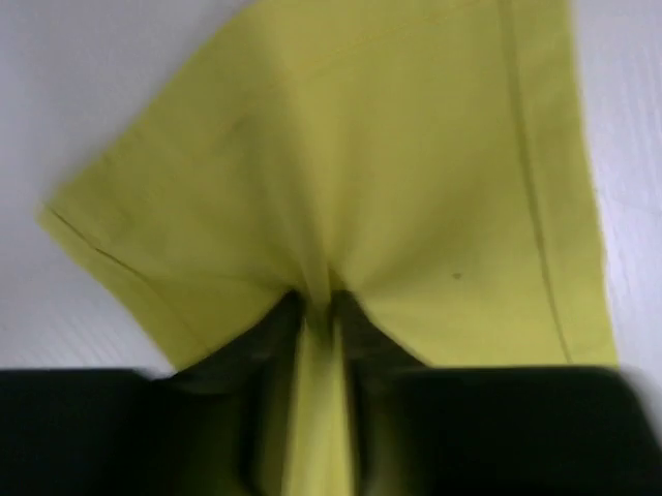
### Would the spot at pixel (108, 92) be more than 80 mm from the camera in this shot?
yes

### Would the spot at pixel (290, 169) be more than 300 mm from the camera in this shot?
no

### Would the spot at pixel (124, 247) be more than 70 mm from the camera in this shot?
yes

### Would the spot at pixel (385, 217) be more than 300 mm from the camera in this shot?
no

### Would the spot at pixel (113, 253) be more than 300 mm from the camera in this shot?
no

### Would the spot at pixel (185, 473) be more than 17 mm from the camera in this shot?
yes

